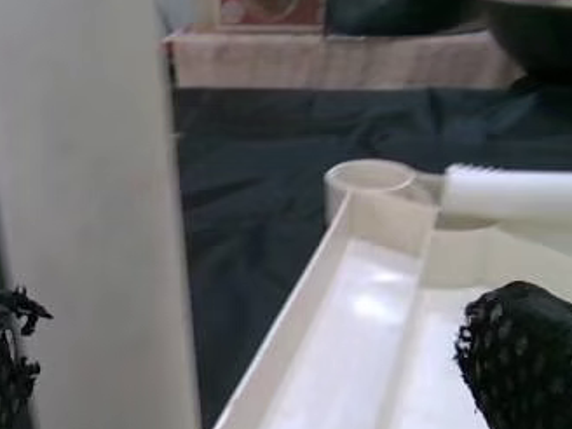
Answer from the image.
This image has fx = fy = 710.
Tell which is farther away: the spot at column 285, row 217 or the spot at column 86, row 356.

spot at column 285, row 217

Tell me the distance between the camera and the spot at column 56, row 44. Answer in cm.

10.2

Can you measure the spot at column 86, row 356 to the spot at column 285, row 217 (cm)?

36.7

The spot at column 480, row 314 vs the spot at column 332, row 375: is the first one nearer the camera? (yes/no)

yes

What is the direct line distance between the spot at column 391, row 349 and the spot at column 332, row 375 (cm)?

3.2

The spot at column 377, row 175 further away than the spot at column 391, row 349? (yes/no)

yes

What distance separates the spot at column 480, row 314 from the spot at column 377, row 175 (cm)?

37.1

